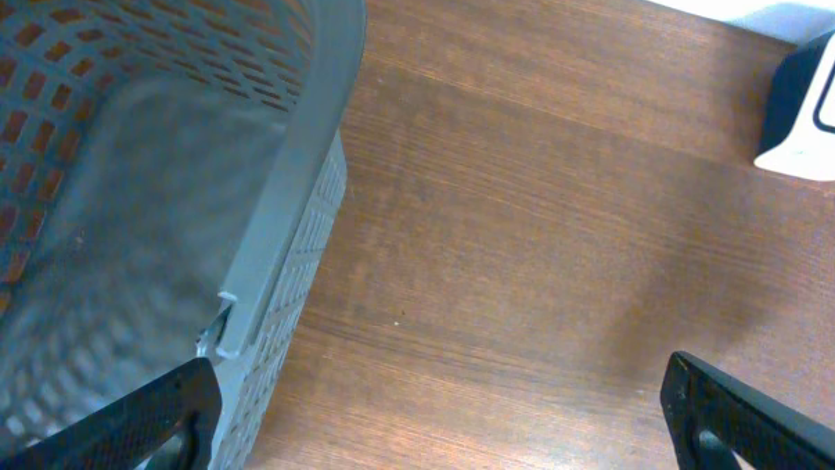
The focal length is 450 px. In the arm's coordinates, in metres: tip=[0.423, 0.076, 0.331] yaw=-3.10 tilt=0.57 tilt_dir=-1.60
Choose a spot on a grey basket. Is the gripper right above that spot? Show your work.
Grey basket: at (180, 70)
Spot straight below the gripper: (427, 296)
Gap right in the picture ~ -0.220 m
Gap up in the picture ~ 0.197 m
Picture right, in the arm's axes = (cos(yaw), sin(yaw)) = (cos(-3.10), sin(-3.10)) = (-0.999, -0.042)
Picture up, in the arm's axes = (-sin(yaw), cos(yaw)) = (0.042, -0.999)
Move = gap right * picture right + gap up * picture up = -0.220 * (-0.999, -0.042) + 0.197 * (0.042, -0.999) = (0.228, -0.188) m
Goal = tip + move = (0.423, 0.076) + (0.228, -0.188) = (0.651, -0.112) m
Length of the move = sqrt(0.228**2 + (-0.188)**2) = 0.296 m
Lined up (within 0.02 m)? 0.296 >= 0.02, so no
